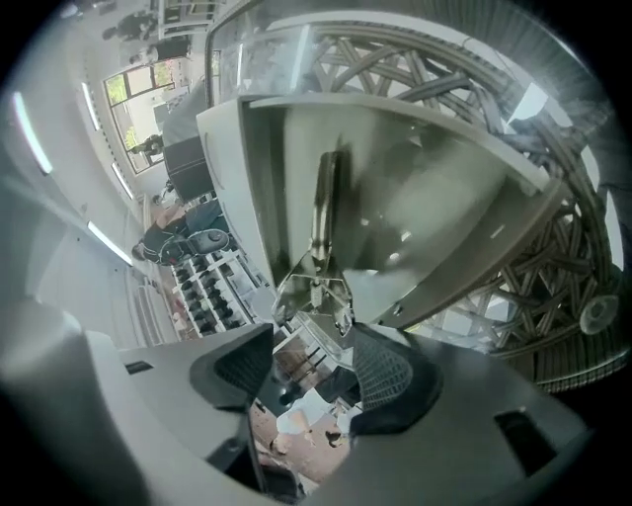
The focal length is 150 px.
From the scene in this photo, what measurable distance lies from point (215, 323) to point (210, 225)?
5.835ft

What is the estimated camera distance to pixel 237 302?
7.908 feet

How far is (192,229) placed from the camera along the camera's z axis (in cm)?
133.5

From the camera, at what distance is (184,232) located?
1.314 metres

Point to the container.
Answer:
(445, 208)

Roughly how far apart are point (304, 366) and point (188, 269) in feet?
9.599

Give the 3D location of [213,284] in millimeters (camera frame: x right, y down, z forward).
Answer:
(-1881, 649, 2470)

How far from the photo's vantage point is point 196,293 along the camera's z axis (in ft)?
7.541

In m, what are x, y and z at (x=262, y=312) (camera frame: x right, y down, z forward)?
(-0.553, 0.680, 1.488)

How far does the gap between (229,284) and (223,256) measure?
62.7 cm

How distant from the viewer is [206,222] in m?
1.429

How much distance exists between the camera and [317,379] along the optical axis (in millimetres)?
2191

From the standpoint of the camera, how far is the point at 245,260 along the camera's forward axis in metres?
2.832

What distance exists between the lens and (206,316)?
2.152 meters

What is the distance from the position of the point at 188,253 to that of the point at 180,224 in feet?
1.083
